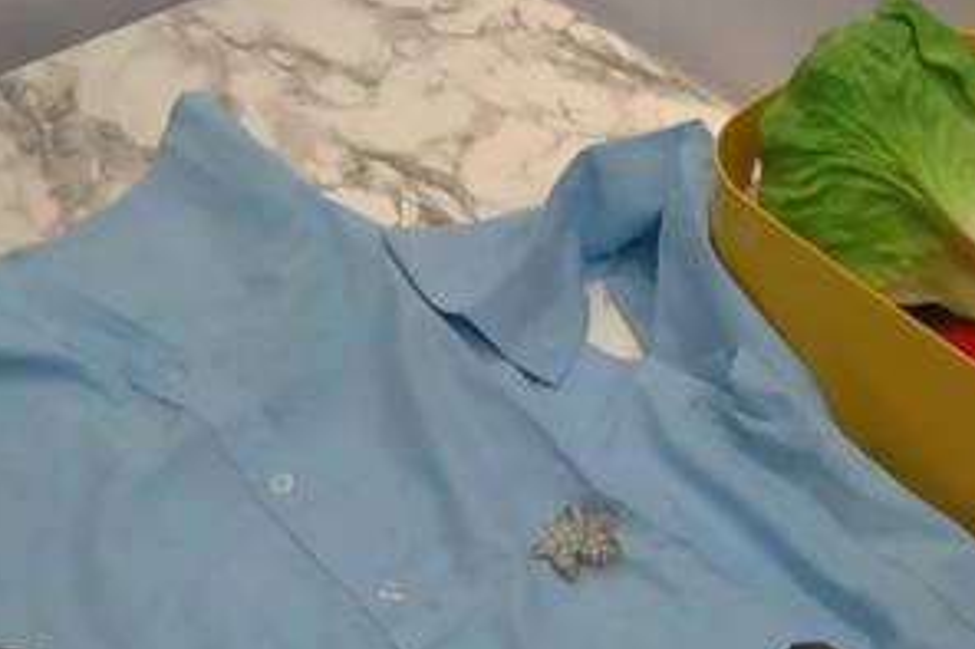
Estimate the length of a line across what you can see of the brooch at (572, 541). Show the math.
True size ≈ 4.1 cm
Edges: (540, 558), (617, 520)
Apparent size = √((617 − 540)² + (558 − 520)²) = 86 px
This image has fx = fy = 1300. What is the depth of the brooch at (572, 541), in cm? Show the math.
Distance from the camera = focal length × true size ÷ apparent size = 1300 × 4.1 ÷ 86 = 62.0 cm
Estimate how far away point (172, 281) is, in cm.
70.1
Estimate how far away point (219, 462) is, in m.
0.624
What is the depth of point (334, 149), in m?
0.798
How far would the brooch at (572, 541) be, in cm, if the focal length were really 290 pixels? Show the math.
Distance from the camera = focal length × true size ÷ apparent size = 290 × 4.1 ÷ 86 = 13.8 cm
